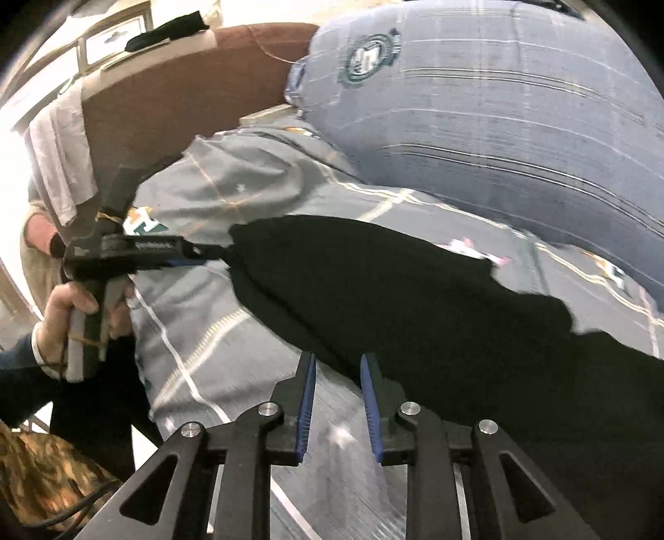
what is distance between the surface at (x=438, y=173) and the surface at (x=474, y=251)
0.197 m
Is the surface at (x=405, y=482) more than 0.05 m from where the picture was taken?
Yep
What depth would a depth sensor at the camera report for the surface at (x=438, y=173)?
0.371 m
